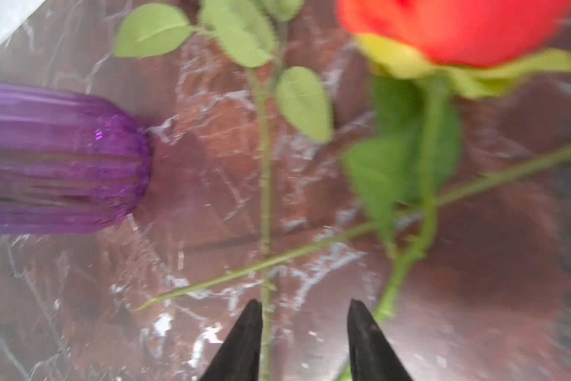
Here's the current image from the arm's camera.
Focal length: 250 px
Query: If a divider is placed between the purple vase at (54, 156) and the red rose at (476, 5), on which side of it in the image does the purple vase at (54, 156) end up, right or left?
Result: left
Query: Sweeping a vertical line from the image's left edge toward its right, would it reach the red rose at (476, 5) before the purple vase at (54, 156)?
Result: no
